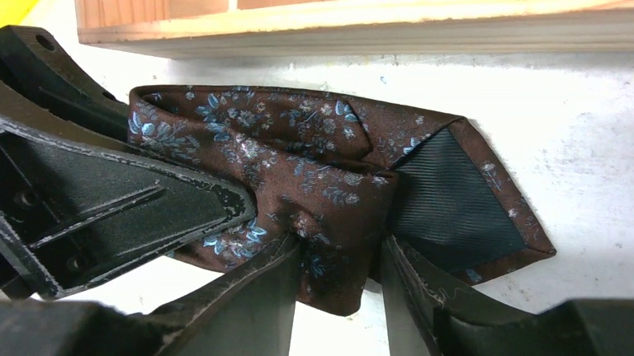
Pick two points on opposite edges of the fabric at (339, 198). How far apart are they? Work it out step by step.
Physical size ≈ 8.9 cm
Opposite edges: (329, 311), (349, 95)
Size in the image = √((349 − 329)² + (311 − 95)²) = 217 px
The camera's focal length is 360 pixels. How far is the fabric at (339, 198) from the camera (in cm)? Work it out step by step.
Depth = focal length × physical size ÷ size in the image = 360 × 8.9 ÷ 217 = 14.8 cm
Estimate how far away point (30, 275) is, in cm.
13.5
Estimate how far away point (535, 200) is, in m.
0.12
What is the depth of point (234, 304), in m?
0.08
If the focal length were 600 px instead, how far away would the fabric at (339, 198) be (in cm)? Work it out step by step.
Depth = focal length × physical size ÷ size in the image = 600 × 8.9 ÷ 217 = 24.6 cm
